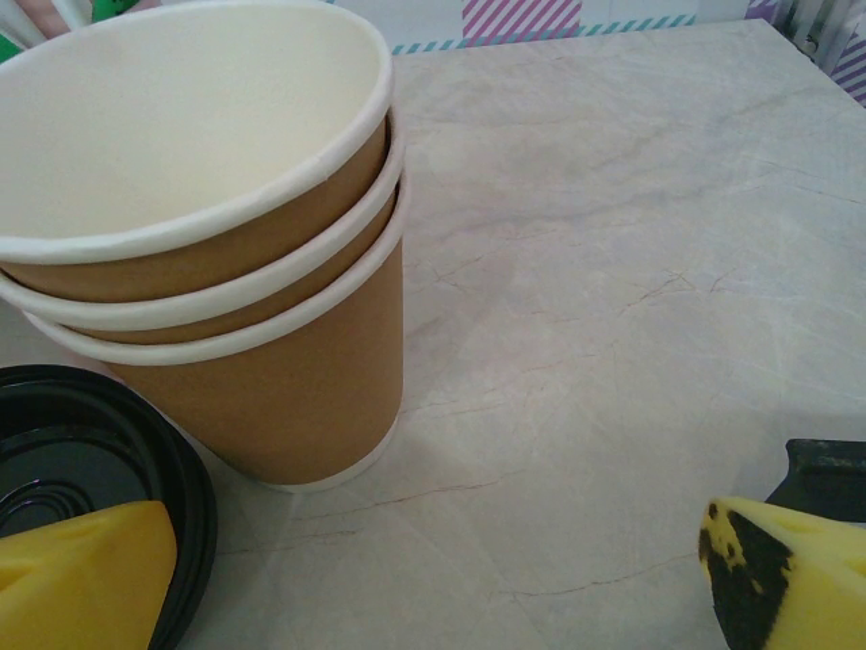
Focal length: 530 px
Vertically, in the gripper's view, how far is the takeout coffee at pixel <298, 393> from the jaws' center line? [cm]
Answer:
0.8 centimeters up
You're trying to reach the takeout coffee at pixel <298, 393>. Move left or right?
Answer:
left
With 7 centimeters more along my pointing direction, would I still be short of the takeout coffee at pixel <298, 393>? Return a boolean.
Answer:
false
